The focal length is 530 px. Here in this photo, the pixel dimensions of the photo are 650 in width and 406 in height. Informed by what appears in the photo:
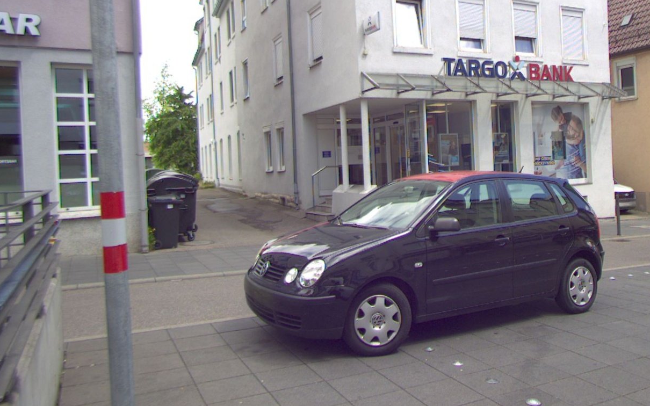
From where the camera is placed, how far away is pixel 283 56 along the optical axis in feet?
58.7

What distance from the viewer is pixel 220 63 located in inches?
1181

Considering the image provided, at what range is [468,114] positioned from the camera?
1458 centimetres

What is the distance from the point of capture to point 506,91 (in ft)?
48.5

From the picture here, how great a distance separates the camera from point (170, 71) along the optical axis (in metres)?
71.7

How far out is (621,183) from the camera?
61.8 feet

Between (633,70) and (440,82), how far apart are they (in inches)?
440

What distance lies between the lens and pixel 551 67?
14.6 m

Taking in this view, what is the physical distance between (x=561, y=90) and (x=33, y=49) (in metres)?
12.9

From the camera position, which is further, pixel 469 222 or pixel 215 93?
pixel 215 93

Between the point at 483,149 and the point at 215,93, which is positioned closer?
the point at 483,149

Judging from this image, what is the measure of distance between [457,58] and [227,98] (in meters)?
17.4

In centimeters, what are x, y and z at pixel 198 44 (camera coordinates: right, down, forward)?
(-885, -1083, 3835)

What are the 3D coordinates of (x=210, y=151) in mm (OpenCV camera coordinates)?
(-7606, -3408, 36883)

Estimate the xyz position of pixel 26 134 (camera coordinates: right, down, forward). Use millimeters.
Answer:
(-5459, -1256, 10584)

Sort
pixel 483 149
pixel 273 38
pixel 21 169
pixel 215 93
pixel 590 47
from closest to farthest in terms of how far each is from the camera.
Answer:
pixel 21 169
pixel 483 149
pixel 590 47
pixel 273 38
pixel 215 93

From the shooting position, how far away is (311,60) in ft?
51.0

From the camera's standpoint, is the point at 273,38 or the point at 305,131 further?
the point at 273,38

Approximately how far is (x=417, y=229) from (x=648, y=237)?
32.1 feet

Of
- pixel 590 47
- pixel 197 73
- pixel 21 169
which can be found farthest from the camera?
pixel 197 73

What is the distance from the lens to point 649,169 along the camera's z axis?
19.2 metres

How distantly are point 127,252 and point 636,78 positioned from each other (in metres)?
18.9

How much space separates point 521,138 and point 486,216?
10.8 metres
